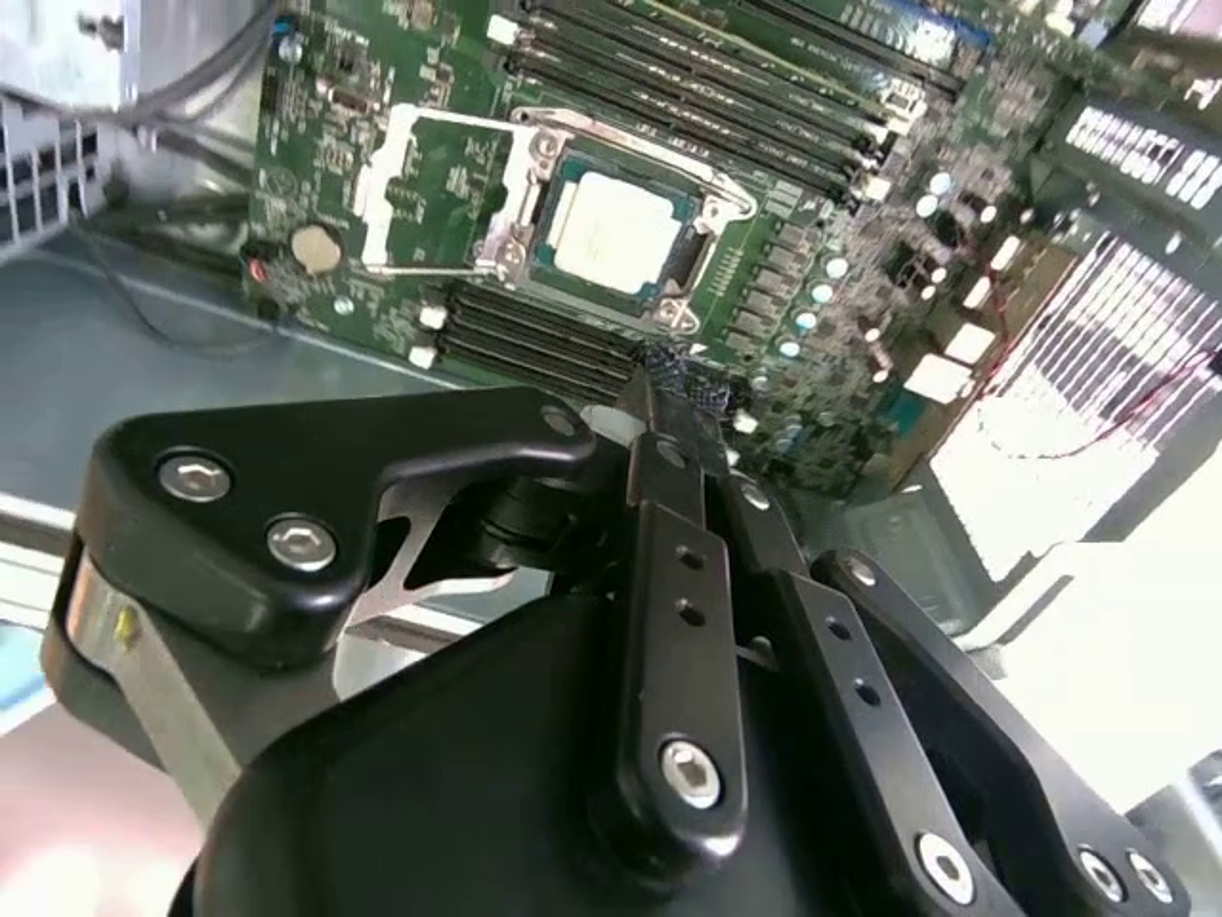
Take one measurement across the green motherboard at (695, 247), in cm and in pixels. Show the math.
Real size ≈ 31.9 cm
Opposite edges: (251, 247), (1033, 247)
Size in pixels = 1033 − 251 = 782 px
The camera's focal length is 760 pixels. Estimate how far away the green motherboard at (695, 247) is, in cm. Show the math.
Distance from the camera = focal length × real size ÷ size in pixels = 760 × 31.9 ÷ 782 = 31.0 cm
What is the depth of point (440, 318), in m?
0.319
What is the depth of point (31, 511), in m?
0.211
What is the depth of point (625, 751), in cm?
6.2
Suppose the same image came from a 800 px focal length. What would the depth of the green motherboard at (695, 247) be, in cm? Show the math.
Distance from the camera = focal length × real size ÷ size in pixels = 800 × 31.9 ÷ 782 = 32.6 cm
